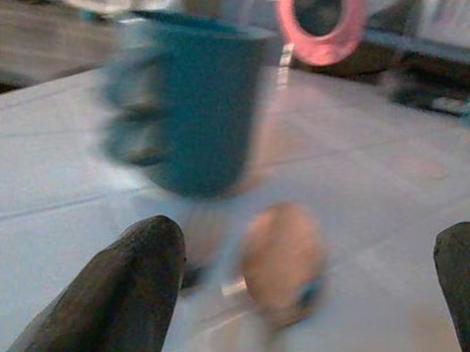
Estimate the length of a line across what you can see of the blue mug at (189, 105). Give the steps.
Physical size ≈ 7.2 cm
Edge pixels: (104, 90), (252, 117)
Size in the image = sqrt((252 - 104)^2 + (117 - 90)^2) = 150 px
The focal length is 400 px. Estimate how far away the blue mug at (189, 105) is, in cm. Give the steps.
Distance from the camera = focal length * physical size / size in the image = 400 * 7.2 / 150 = 19.2 cm
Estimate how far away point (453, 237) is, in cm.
9.1
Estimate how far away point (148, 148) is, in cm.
19.5
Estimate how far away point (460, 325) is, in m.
0.087
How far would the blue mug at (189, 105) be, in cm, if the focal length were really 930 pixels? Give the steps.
Distance from the camera = focal length * physical size / size in the image = 930 * 7.2 / 150 = 44.6 cm
